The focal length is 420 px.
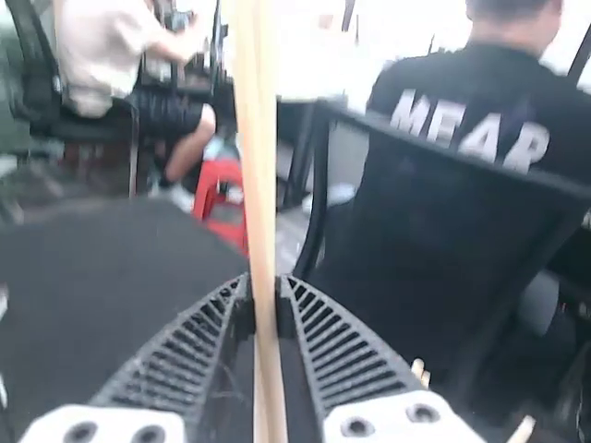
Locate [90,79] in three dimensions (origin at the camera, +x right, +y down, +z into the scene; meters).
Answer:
(-0.662, -0.455, 1.397)

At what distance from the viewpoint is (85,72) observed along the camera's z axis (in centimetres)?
137.8

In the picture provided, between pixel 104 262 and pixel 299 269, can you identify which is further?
pixel 299 269

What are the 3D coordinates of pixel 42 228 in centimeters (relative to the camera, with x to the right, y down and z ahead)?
(-33.8, 1.6, 57.5)

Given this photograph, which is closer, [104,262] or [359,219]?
[104,262]

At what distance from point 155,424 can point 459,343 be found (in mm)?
680

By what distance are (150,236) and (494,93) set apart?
1.758 feet

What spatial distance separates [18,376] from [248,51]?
39.3 centimetres

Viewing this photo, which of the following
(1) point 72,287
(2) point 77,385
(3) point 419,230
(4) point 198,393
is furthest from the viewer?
(3) point 419,230

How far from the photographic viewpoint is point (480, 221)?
0.592 m

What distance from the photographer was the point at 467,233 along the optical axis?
23.96 inches

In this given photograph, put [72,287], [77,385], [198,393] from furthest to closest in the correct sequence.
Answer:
[72,287] > [77,385] > [198,393]

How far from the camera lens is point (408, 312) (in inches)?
27.19

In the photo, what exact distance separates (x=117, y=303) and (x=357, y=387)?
1.461ft

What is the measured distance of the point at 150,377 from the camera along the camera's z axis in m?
0.087

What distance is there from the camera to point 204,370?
0.091 metres

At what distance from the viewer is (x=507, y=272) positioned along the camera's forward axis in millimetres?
596

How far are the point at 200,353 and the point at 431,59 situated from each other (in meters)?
0.661

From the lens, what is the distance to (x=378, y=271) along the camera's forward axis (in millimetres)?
702

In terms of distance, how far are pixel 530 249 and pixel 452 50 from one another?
31.4cm

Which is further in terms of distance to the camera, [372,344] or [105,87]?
[105,87]

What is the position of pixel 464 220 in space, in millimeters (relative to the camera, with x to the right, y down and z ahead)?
(249, 5, 604)

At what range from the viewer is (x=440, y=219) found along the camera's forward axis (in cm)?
62.3
